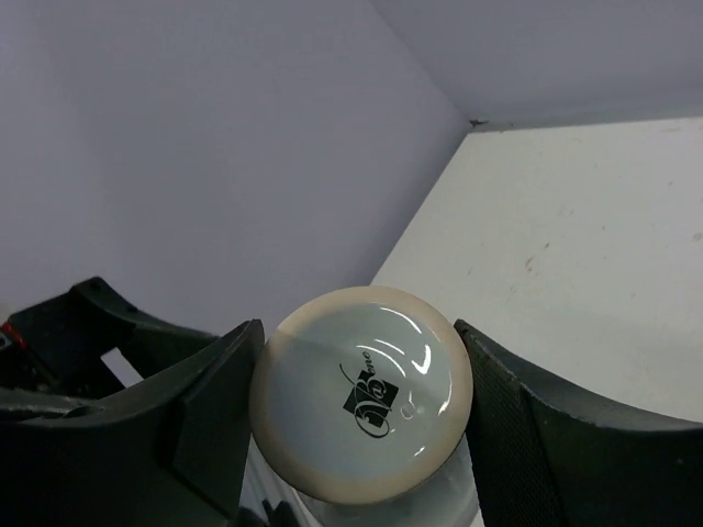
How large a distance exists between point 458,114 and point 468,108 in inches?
1.32

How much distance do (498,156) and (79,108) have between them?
0.639 metres

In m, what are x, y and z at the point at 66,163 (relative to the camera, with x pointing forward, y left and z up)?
(0.589, 0.405, 0.148)

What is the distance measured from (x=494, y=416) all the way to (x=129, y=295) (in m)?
0.685

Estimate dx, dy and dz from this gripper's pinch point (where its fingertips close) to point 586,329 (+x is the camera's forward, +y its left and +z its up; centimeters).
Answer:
(31.5, -24.6, -4.7)

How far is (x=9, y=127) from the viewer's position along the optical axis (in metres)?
0.553

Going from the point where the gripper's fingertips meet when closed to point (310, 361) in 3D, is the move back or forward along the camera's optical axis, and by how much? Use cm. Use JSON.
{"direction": "back", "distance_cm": 2.7}

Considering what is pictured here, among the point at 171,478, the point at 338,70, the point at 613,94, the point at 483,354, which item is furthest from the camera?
the point at 338,70

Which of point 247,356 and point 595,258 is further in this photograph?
point 595,258

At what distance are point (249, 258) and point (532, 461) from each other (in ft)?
2.292

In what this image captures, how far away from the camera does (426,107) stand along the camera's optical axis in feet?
2.734

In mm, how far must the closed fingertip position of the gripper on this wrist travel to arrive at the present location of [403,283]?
595

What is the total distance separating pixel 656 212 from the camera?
47.7 cm

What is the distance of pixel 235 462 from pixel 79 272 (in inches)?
25.16

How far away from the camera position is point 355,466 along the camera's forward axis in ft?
0.354

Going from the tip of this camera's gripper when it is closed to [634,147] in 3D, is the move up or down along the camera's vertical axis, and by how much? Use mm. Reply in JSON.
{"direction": "up", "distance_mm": 174}

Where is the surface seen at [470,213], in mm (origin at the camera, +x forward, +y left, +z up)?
(712, -182, 94)

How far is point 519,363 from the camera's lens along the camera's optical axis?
0.100m

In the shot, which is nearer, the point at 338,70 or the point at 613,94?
the point at 613,94

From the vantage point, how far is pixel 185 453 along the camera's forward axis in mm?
81

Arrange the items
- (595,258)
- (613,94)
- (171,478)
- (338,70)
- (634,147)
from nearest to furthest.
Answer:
(171,478), (595,258), (634,147), (613,94), (338,70)

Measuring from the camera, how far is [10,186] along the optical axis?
0.566 m

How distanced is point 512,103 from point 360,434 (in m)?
0.768

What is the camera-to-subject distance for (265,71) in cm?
68.3

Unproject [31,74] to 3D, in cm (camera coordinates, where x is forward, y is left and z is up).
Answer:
(55.2, 42.5, 25.4)

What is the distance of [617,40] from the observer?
0.523 m

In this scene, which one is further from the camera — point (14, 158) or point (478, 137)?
point (478, 137)
